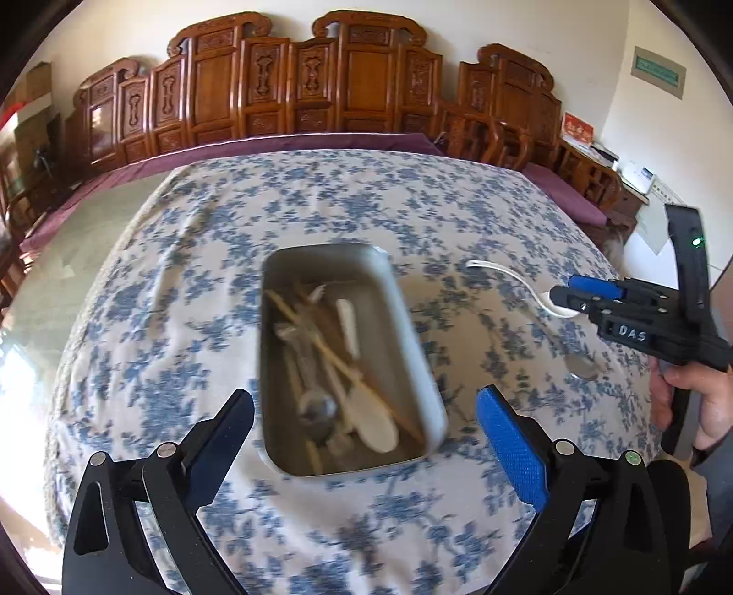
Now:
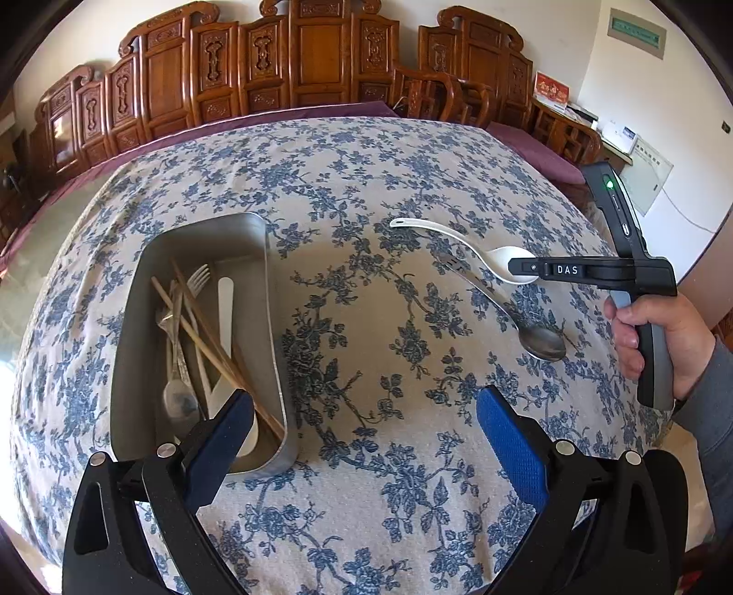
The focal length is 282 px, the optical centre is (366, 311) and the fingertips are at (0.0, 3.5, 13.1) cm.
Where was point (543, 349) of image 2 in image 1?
[581, 372]
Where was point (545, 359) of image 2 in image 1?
[582, 380]
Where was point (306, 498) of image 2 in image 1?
[428, 485]
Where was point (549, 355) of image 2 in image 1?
[585, 377]
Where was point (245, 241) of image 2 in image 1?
[357, 268]
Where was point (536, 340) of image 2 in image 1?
[576, 365]
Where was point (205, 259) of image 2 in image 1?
[313, 279]
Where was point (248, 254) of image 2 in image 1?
[354, 279]
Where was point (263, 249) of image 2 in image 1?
[384, 278]
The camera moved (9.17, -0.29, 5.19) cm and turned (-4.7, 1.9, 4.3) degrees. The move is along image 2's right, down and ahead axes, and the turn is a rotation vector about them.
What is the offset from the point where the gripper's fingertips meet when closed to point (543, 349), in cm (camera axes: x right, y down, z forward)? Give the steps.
Match in image 1: (581, 372)
Lens distortion: too large to triangulate
Estimated depth ≈ 21.9 cm
Right of the camera ≈ 16.2 cm
Down from the camera ≈ 3.4 cm
From the fingertips = (right, down, depth) - fingertips = (16.2, 3.4, 21.9) - (0.0, 3.5, 13.1) = (16.2, -0.1, 8.8) cm
Between the fingers? no
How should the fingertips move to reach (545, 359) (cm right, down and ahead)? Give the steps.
Match in image 1: (582, 380)
Lens distortion: too large to triangulate
Estimated depth ≈ 21.4 cm
Right of the camera ≈ 16.1 cm
Down from the camera ≈ 4.4 cm
From the fingertips = (right, down, depth) - fingertips = (16.1, 4.4, 21.4) - (0.0, 3.5, 13.1) = (16.1, 0.9, 8.3) cm
Between the fingers? no
